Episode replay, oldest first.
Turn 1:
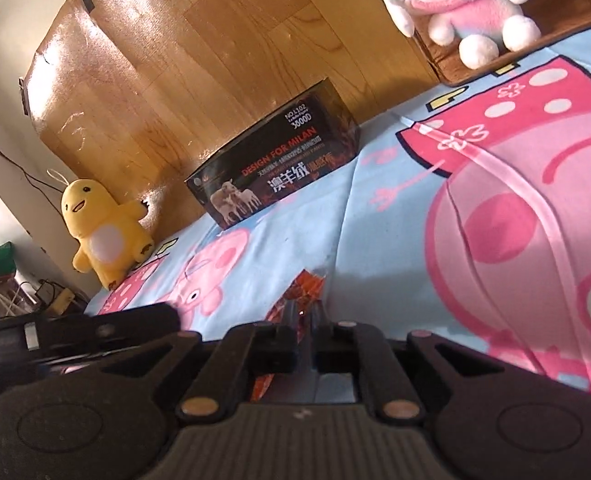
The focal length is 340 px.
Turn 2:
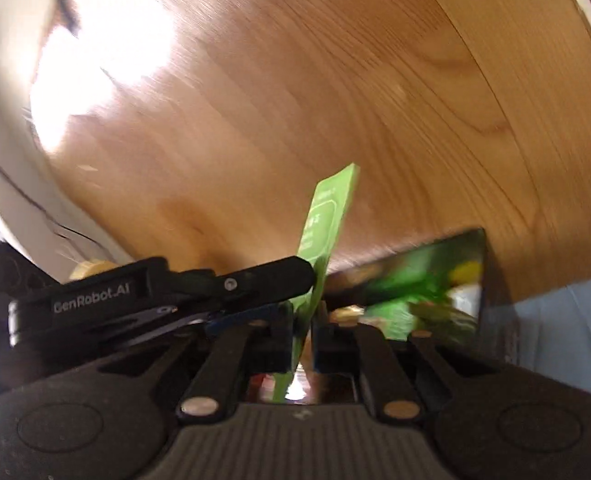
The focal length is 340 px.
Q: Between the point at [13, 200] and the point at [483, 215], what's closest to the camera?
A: The point at [483, 215].
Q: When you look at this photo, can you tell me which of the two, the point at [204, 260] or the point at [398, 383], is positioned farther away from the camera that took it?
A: The point at [204, 260].
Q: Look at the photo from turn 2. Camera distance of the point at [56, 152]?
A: 19.5 inches.
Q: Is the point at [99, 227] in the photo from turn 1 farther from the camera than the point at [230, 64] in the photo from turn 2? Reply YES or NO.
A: YES.
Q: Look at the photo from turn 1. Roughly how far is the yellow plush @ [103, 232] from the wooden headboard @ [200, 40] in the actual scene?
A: 15.0 inches.
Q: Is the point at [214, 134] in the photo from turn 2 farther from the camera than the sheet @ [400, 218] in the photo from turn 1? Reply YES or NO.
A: YES.
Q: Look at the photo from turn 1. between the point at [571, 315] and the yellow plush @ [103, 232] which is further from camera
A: The yellow plush @ [103, 232].
